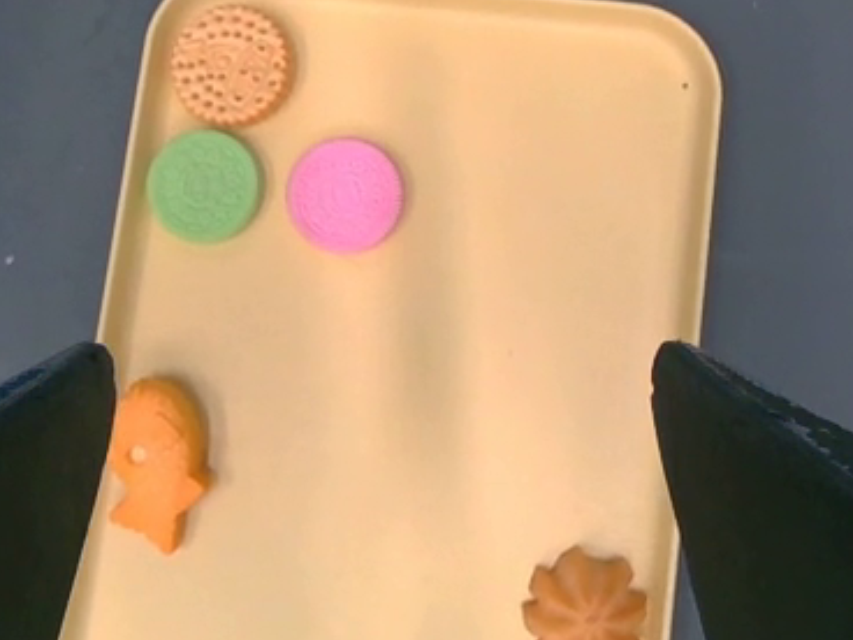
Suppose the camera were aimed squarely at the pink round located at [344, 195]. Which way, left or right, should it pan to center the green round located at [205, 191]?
Left
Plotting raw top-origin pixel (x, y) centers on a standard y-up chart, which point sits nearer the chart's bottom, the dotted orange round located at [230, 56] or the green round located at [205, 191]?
The dotted orange round
